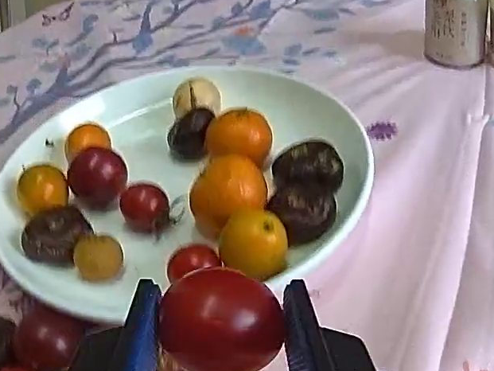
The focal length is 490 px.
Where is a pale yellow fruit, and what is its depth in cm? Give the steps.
Location: (196, 93)
Opposite edges: (172, 99), (220, 93)
Apparent span = √((220 - 172)² + (99 - 93)²) = 48 px
Physical span ≈ 3.8 cm
Depth = focal length × physical span / apparent span = 490 × 3.8 / 48 = 38.8 cm
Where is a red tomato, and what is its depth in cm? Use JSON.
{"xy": [218, 319], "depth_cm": 10.9}
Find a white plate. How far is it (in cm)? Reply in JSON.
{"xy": [134, 111], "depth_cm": 41.5}
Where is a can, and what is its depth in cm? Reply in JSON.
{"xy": [457, 3], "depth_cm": 40.4}
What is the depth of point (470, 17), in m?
0.408
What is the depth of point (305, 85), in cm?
37.4
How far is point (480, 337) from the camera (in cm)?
21.3
